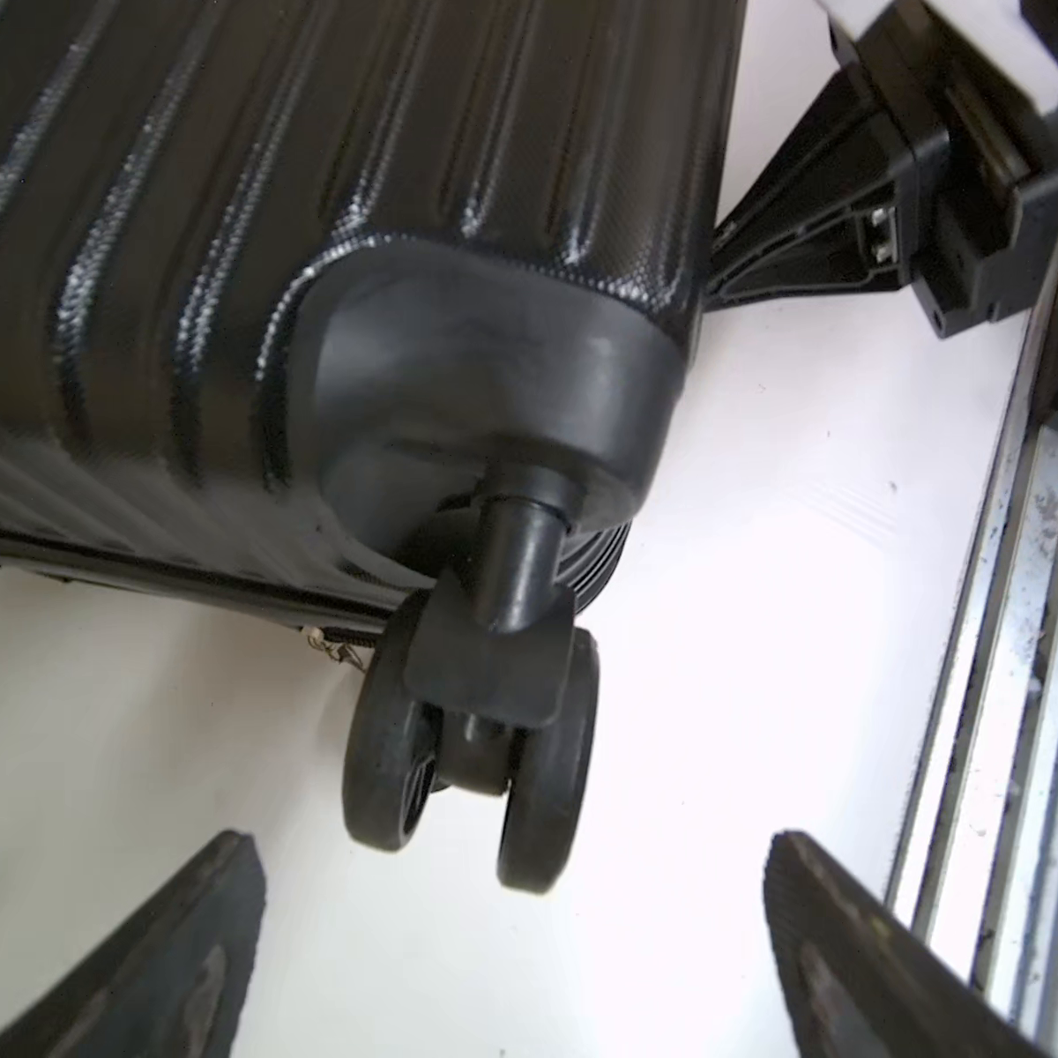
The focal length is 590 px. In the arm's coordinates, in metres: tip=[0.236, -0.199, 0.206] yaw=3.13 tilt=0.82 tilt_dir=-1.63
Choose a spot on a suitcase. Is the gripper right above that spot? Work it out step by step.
Suitcase: pixel (201, 299)
Where the gripper would land: (510, 848)
Offset right in the picture ≈ -0.053 m
Offset up in the picture ≈ 0.081 m
Picture right, in the arm's axes = (cos(yaw), sin(yaw)) = (cos(3.13), sin(3.13)) = (-1.000, 0.012)
Picture up, in the arm's axes = (-sin(yaw), cos(yaw)) = (-0.012, -1.000)
Move = offset right × picture right + offset up × picture up = -0.053 × (-1.000, 0.012) + 0.081 × (-0.012, -1.000) = (0.052, -0.082) m
New position = tip + move = (0.236, -0.199) + (0.052, -0.082) = (0.288, -0.281) m
Distance to move = √(0.052² + (-0.082)²) = 0.097 m
Lined up (within 0.02 m)? 0.097 ≥ 0.02, so no
